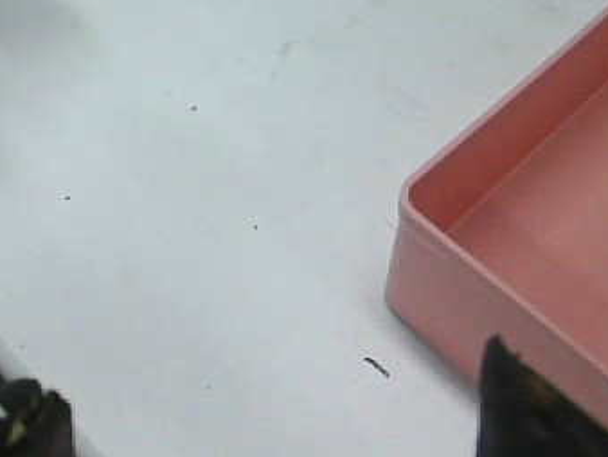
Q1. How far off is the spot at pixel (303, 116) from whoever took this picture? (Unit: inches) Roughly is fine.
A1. About 21 inches

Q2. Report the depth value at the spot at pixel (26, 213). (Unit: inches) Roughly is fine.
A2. About 19 inches

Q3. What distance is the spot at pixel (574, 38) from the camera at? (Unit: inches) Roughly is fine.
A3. About 18 inches

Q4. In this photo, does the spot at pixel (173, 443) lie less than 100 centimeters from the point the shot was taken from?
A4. Yes

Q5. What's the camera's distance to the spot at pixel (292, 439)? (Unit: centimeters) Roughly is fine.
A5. About 43 centimeters

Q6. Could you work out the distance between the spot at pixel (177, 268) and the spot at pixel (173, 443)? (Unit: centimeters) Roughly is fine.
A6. About 9 centimeters

